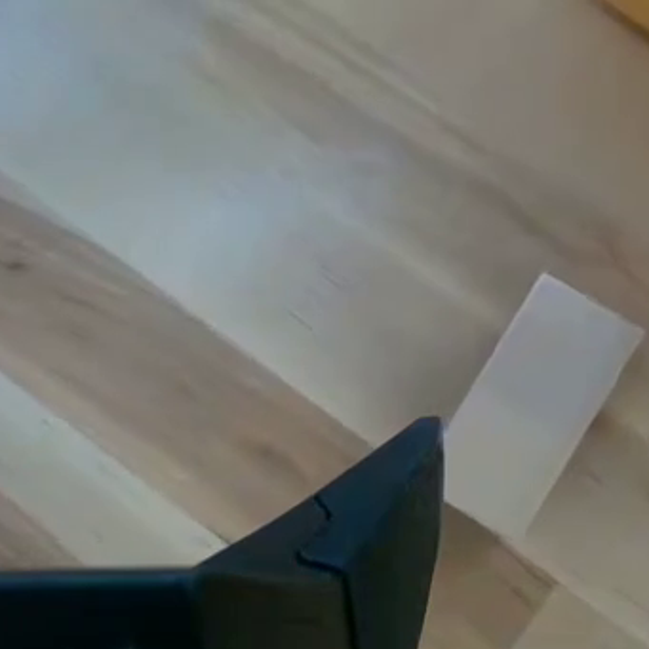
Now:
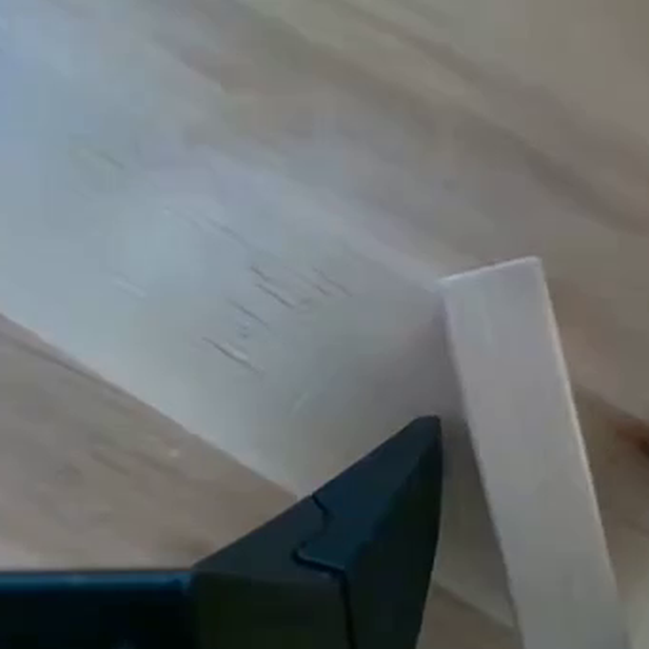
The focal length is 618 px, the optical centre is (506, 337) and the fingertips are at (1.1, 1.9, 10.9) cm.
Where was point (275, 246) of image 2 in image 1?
[330, 245]
